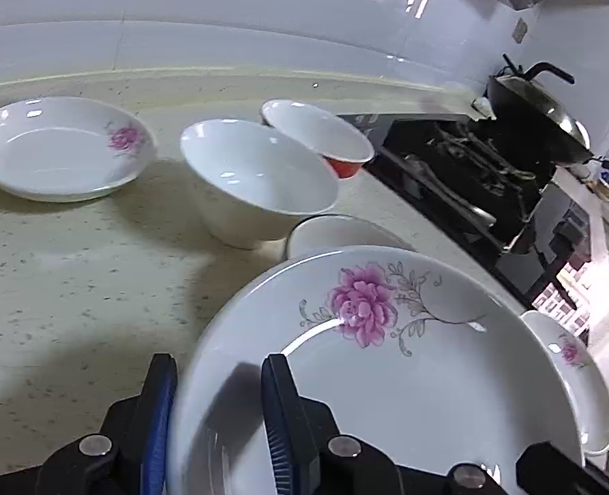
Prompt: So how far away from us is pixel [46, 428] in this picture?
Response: Estimated at 147 millimeters.

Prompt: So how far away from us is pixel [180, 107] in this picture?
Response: Estimated at 430 millimeters.

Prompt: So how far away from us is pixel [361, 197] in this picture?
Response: Estimated at 424 millimeters.

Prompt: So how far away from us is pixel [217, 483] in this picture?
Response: Estimated at 96 millimeters.

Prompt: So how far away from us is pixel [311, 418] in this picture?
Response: Estimated at 89 millimeters.

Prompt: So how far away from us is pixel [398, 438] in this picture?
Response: Estimated at 136 millimeters.

